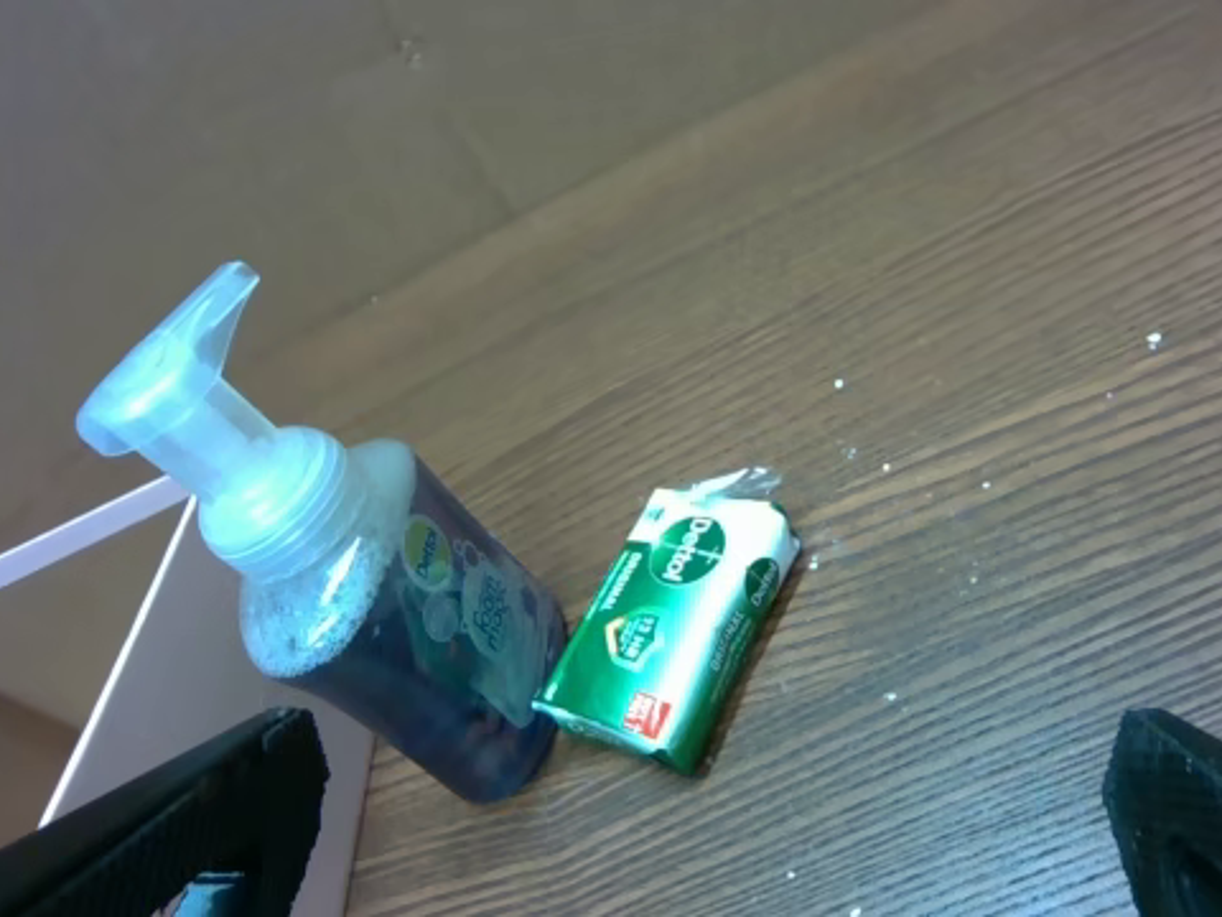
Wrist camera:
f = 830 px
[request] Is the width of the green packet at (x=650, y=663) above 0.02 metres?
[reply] Yes
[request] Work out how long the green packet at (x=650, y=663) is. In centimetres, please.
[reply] Roughly 8.6 centimetres at its longest.
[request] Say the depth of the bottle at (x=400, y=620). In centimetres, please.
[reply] That's 22.4 centimetres.
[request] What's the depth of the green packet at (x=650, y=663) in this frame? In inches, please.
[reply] It's 9.8 inches away.
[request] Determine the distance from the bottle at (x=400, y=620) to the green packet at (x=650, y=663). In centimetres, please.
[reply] ~7.3 centimetres
